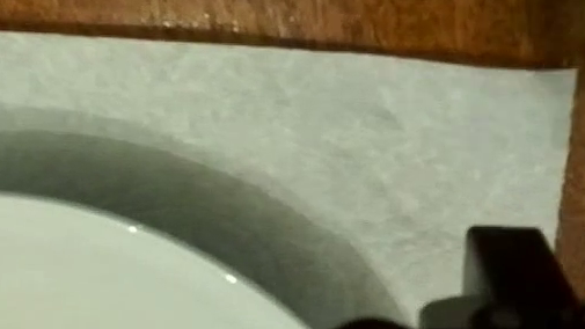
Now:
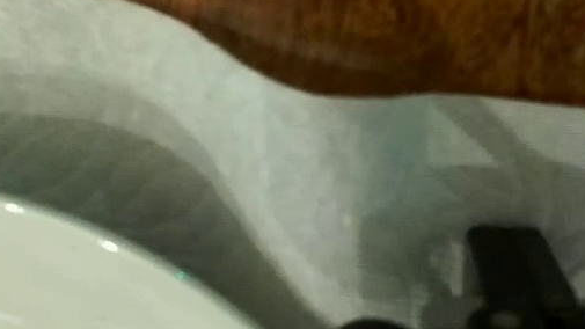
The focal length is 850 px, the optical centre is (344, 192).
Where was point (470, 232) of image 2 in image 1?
moved
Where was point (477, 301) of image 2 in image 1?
on the gripper
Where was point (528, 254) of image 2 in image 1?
on the gripper
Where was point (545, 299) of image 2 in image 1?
on the gripper
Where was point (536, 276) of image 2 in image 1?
on the gripper
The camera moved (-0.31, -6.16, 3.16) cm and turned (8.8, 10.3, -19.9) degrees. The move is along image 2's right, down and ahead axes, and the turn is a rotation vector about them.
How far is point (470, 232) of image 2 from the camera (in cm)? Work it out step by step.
Match in image 1: it moved, so can't triangulate
Depth by eye ~ 16.6 cm
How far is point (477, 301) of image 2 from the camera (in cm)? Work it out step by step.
Match in image 1: it moves with the camera, so can't triangulate
Depth by eye ~ 14.5 cm
